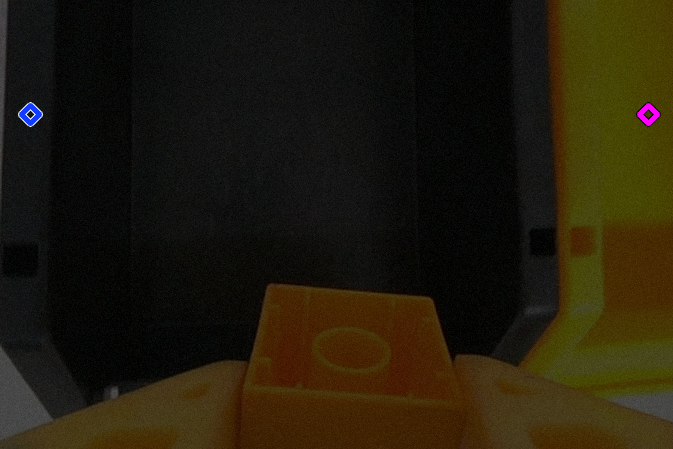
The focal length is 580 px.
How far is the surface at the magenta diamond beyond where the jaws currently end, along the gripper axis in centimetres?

approx. 14.4 centimeters

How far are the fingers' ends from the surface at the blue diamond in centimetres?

approx. 8.3 centimeters

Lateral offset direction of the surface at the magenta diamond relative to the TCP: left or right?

right

